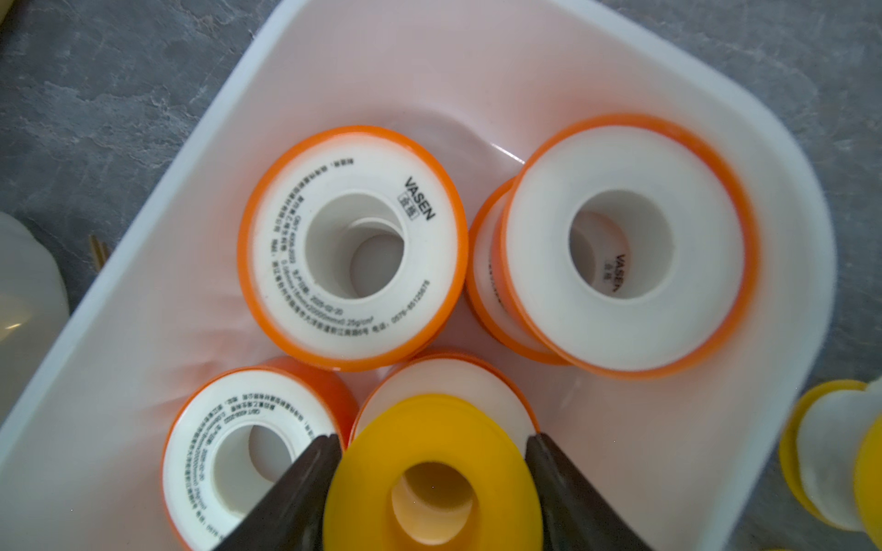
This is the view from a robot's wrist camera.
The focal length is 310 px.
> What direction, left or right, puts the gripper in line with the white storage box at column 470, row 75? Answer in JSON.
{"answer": "right"}
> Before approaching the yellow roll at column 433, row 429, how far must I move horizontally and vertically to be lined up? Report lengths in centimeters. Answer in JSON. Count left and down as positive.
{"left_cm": 0.0, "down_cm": -2.0}
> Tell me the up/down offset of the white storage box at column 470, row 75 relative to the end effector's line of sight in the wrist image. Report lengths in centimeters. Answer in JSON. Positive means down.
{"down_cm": -9.9}
